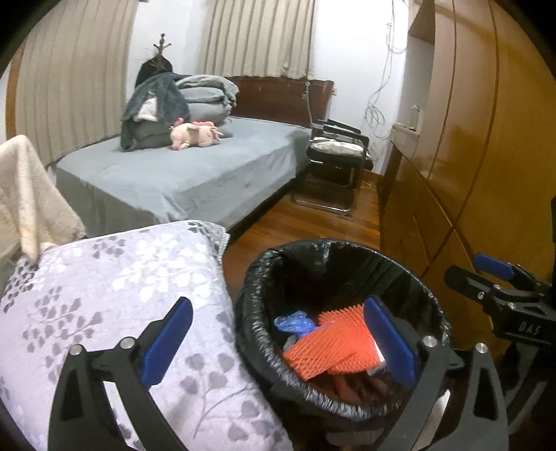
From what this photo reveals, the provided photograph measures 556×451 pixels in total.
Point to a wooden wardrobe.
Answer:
(469, 156)

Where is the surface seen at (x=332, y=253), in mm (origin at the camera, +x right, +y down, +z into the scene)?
(102, 31, 392)

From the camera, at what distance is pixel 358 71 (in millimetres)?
1617

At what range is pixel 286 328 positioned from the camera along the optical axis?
0.323m

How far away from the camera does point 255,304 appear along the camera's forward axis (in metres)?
0.258

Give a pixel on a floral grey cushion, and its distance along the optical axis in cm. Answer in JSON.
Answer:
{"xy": [122, 278], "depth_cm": 28.8}

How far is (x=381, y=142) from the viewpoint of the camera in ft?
6.284

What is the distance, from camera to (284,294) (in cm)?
35.1

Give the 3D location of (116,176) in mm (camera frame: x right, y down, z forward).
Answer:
(-713, -269, 717)

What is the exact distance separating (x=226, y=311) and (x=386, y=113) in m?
2.355

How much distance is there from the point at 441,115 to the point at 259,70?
2.119 m

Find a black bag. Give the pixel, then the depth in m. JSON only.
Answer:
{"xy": [334, 245], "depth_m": 0.399}

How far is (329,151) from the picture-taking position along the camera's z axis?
4.366 ft

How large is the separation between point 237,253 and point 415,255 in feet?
2.761

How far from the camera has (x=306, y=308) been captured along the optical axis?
0.388 m

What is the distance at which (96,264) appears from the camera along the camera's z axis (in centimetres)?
29.4

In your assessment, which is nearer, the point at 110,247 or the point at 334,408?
the point at 334,408

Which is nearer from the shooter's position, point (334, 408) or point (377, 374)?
point (334, 408)

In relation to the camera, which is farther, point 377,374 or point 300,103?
point 300,103

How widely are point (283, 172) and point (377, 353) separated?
1309mm

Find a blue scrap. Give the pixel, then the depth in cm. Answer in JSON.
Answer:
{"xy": [294, 323], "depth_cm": 33.0}
